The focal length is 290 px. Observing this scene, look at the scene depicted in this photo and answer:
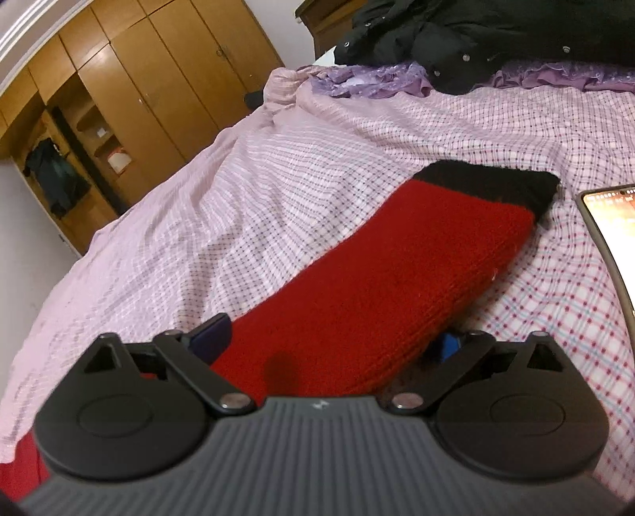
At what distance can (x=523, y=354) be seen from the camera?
0.07 metres

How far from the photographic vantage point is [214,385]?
0.06 m

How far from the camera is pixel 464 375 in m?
0.07

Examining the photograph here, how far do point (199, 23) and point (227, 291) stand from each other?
2.81 metres

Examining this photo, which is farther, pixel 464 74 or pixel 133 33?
pixel 133 33

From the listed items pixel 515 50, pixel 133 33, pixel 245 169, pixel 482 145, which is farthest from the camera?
pixel 133 33

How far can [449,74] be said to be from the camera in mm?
319

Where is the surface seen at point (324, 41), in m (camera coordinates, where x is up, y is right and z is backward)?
(1.134, 0.017, -1.348)

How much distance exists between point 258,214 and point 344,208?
0.13m

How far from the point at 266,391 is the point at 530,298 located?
4.90 inches

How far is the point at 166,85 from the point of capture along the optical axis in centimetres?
202.9

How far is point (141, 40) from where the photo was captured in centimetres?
175.3

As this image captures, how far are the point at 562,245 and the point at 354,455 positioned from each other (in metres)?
0.14

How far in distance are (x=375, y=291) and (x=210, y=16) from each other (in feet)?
9.58

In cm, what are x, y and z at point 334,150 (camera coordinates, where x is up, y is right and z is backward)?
(10.4, 1.4, -30.8)

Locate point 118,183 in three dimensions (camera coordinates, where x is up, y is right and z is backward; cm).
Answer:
(61.6, -198.6, -235.9)

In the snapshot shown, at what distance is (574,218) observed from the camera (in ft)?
0.37

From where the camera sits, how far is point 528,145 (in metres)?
0.16

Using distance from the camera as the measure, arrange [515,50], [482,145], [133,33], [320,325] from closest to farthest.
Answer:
1. [320,325]
2. [482,145]
3. [515,50]
4. [133,33]

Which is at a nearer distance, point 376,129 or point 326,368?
point 326,368

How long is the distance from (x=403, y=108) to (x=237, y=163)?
0.32 metres

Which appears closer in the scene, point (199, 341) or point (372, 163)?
point (199, 341)

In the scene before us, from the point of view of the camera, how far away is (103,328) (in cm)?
32.6
